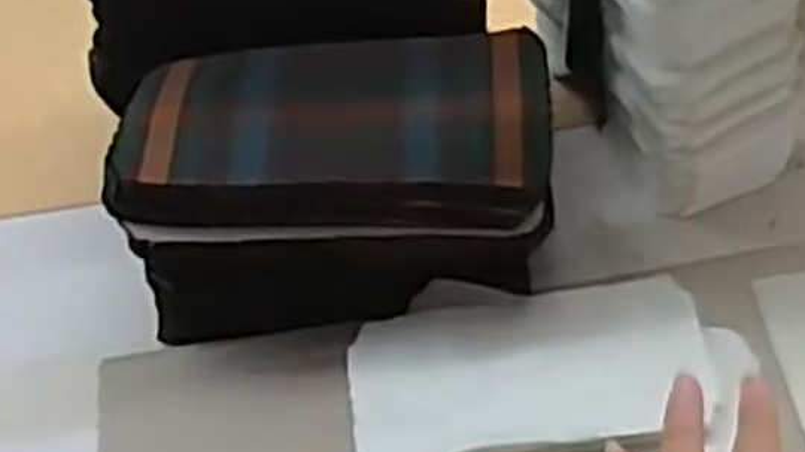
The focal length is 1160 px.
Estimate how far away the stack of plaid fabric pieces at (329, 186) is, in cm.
49.4
